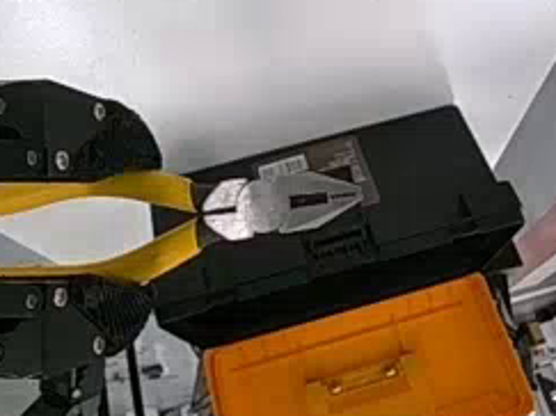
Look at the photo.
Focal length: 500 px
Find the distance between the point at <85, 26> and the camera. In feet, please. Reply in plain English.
The point at <85, 26> has a depth from the camera of 1.1 ft.

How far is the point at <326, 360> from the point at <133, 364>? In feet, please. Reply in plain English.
Between the point at <326, 360> and the point at <133, 364>, the distance is 5.0 ft.

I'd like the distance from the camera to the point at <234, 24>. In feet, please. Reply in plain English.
From where the picture was taken, the point at <234, 24> is about 1.2 ft away.

